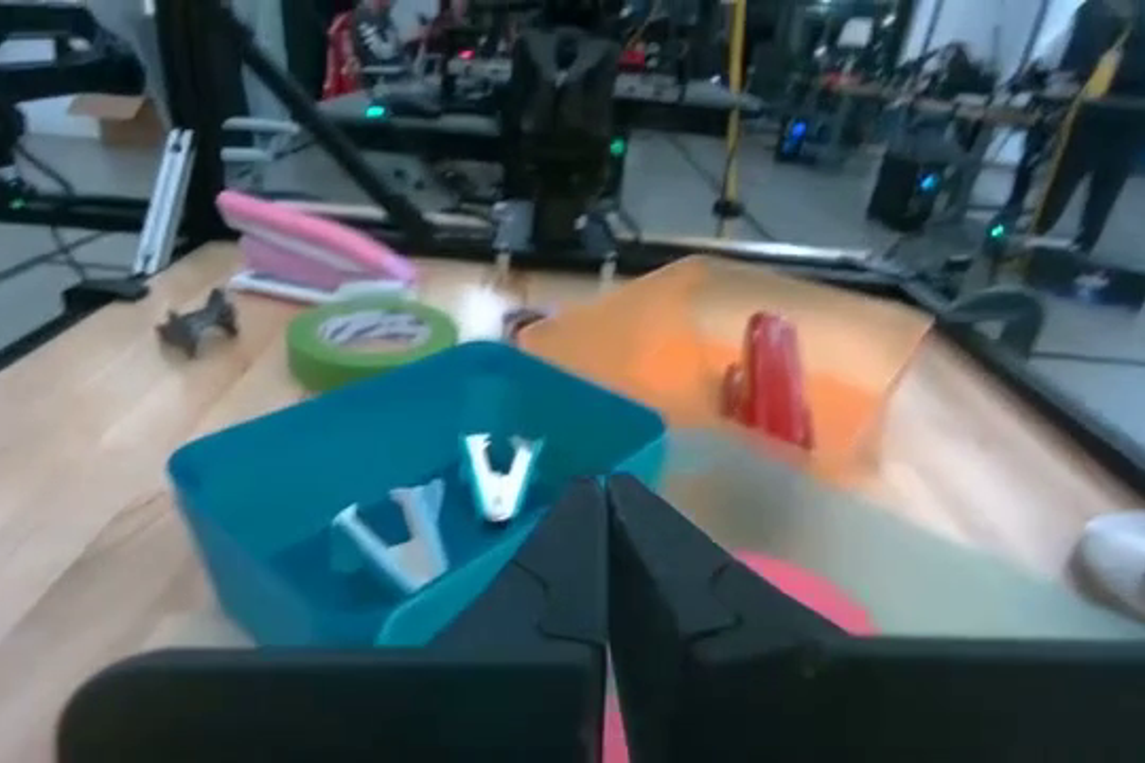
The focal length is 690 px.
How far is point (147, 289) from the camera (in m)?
0.571
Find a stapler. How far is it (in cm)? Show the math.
Location: (319, 263)
Endpoints: (303, 301), (321, 216)
Size in the image = √((321 − 303)² + (301 − 216)²) = 87 px
Physical size ≈ 7.2 cm
Distance from the camera = focal length × physical size ÷ size in the image = 690 × 7.2 ÷ 87 = 57.1 cm
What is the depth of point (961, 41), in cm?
387.2
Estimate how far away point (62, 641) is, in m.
0.264
